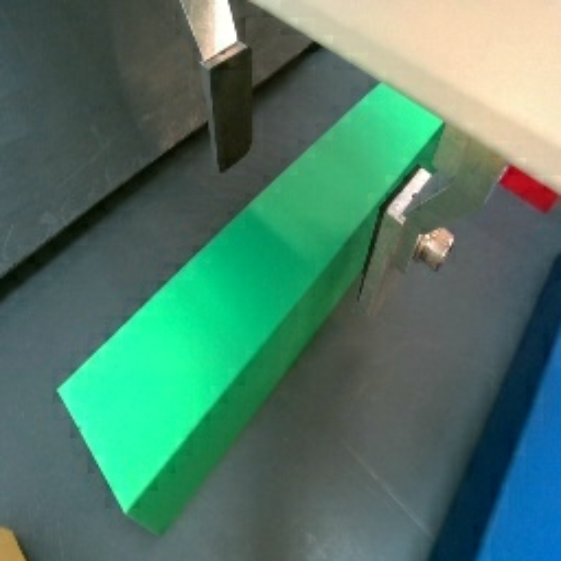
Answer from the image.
Operator: What is the distance between the camera and pixel (522, 356)?
Robot: The camera depth at pixel (522, 356) is 140 millimetres.
Operator: Which is nearer to the camera, would you say: pixel (115, 395) or pixel (16, 279)?
Robot: Of pixel (115, 395) and pixel (16, 279), nearest the camera position is pixel (115, 395).
Operator: What's the depth to pixel (222, 349)?
Robot: The distance from the camera to pixel (222, 349) is 109 millimetres.
Operator: Pixel (321, 167) is how far from the camera?
Robot: The camera sees pixel (321, 167) at a depth of 146 millimetres.
Operator: How far does the camera sit from pixel (452, 336)?
Robot: The estimated depth of pixel (452, 336) from the camera is 154 millimetres.
